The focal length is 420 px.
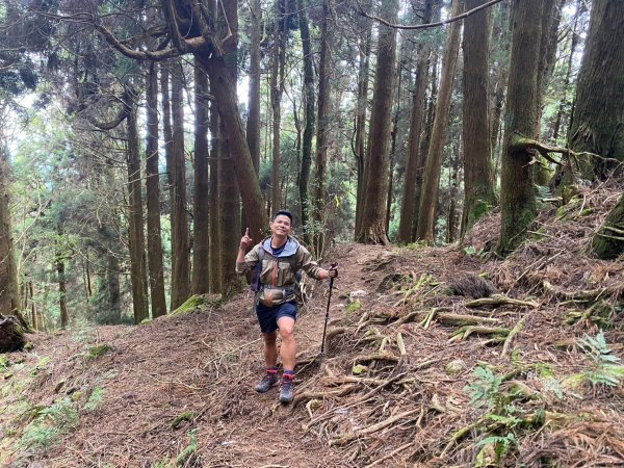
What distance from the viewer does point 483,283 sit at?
423 centimetres

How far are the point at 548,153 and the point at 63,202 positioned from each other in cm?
1801

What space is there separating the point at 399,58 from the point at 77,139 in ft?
39.7

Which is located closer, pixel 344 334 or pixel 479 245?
pixel 344 334

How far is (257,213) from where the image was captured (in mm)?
7738

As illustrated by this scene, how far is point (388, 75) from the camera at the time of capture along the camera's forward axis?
400 inches

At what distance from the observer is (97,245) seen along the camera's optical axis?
19.1 m

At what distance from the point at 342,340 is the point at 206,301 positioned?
4788mm

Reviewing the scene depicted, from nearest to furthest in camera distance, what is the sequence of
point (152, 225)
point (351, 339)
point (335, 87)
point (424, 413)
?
point (424, 413), point (351, 339), point (152, 225), point (335, 87)

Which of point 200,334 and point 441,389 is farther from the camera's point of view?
point 200,334

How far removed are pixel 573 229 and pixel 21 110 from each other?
1340cm

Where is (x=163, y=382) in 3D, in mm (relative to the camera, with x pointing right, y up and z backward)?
(-1755, -1755, -4980)

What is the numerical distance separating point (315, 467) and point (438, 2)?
13.6m

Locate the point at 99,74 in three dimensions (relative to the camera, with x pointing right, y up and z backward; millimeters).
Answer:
(-4836, 3630, -9562)

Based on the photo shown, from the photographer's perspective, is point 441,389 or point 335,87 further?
point 335,87

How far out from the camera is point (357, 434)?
2.80m

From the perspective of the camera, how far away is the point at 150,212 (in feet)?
42.6

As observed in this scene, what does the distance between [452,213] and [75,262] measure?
19552 mm

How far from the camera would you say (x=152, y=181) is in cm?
1261

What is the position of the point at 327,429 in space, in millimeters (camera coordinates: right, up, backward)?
(110, -1423, -3068)

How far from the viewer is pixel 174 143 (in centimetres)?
1172

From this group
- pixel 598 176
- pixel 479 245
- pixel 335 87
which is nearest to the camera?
pixel 598 176

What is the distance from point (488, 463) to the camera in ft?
6.37
